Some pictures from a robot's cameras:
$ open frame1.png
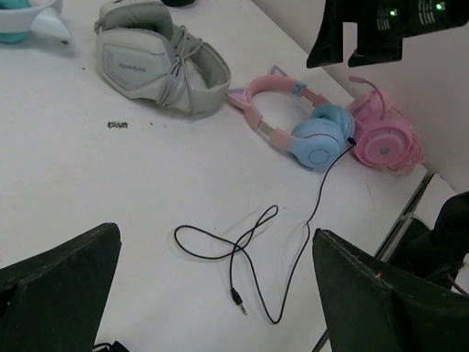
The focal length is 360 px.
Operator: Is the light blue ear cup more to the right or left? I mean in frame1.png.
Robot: right
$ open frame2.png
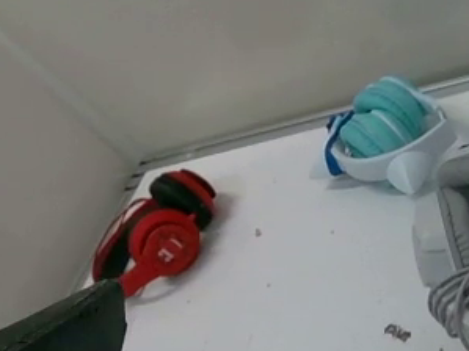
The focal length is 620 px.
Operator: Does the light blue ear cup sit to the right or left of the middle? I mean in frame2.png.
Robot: right
